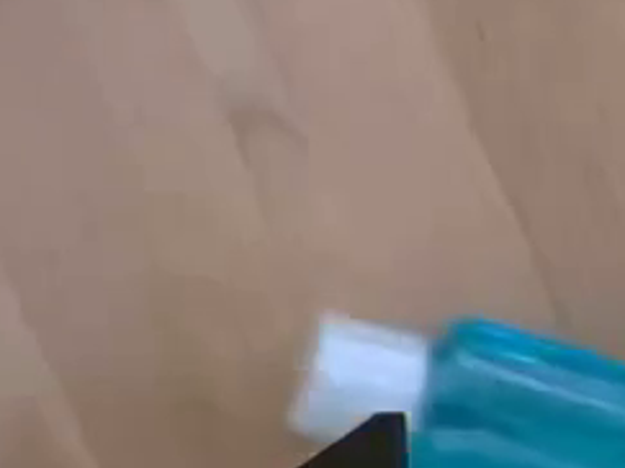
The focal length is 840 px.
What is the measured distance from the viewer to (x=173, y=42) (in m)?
0.163

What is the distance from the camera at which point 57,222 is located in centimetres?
15.6

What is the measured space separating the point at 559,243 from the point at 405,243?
3.3 cm

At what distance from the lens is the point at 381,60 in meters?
0.168

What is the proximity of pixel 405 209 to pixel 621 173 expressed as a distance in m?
0.049

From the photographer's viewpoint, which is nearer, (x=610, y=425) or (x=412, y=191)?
(x=610, y=425)

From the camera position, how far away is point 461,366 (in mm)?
140

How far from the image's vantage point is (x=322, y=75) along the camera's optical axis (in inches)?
6.53

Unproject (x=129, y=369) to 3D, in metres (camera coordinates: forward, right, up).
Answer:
(0.154, -0.031, -0.024)

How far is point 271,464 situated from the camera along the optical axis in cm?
15.4

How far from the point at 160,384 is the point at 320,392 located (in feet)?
0.092

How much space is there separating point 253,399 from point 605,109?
94 mm

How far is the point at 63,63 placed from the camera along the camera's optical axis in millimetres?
160

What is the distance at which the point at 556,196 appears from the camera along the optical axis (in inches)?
6.63

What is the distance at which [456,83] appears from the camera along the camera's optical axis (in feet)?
0.555

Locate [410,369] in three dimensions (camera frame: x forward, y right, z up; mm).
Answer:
(146, 18, -24)

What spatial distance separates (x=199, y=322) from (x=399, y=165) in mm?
48

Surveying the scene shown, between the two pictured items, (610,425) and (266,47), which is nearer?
(610,425)

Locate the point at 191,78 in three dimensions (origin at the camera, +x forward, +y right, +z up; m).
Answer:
(0.163, -0.021, 0.028)

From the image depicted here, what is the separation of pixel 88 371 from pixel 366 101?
71 millimetres
